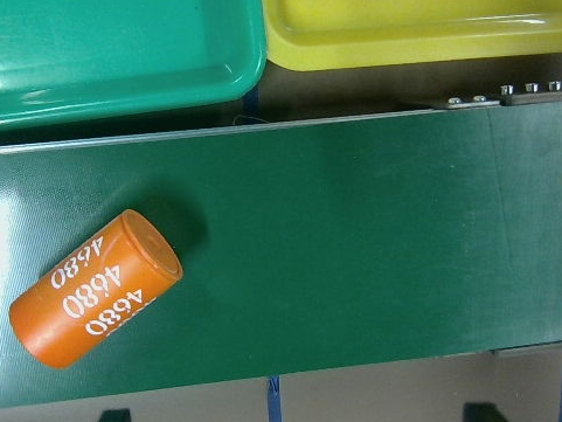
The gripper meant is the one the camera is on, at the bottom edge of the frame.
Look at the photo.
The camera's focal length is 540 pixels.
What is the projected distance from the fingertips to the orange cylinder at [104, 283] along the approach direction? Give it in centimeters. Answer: 10.7 cm.
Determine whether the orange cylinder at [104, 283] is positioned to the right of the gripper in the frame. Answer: No.
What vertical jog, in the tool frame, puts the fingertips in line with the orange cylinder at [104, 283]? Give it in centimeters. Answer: Up: 1.6 cm.
